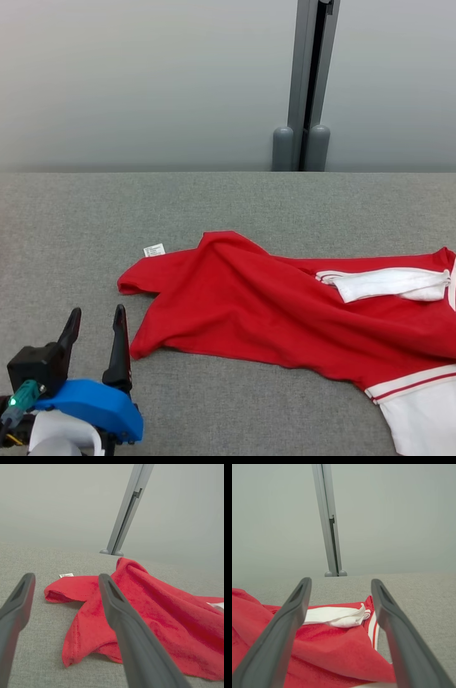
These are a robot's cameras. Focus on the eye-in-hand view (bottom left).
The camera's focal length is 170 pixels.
[INFO] the spot at pixel (x=30, y=677) camera range (inches): 6
[INFO] the spot at pixel (x=198, y=618)-to-spot at pixel (x=125, y=519) depth gap (inches): 18
[INFO] the spot at pixel (x=75, y=571) vs the spot at pixel (x=68, y=685) farther: spot at pixel (x=75, y=571)
[INFO] the spot at pixel (x=8, y=509) depth value (inches): 22
[INFO] estimated depth of the spot at pixel (x=33, y=502) (inches): 22
[INFO] 3D distance between the spot at pixel (x=198, y=618) and the spot at pixel (x=125, y=519) (inches): 22
[INFO] distance from the spot at pixel (x=75, y=571) to the spot at pixel (x=68, y=685) (inches): 8
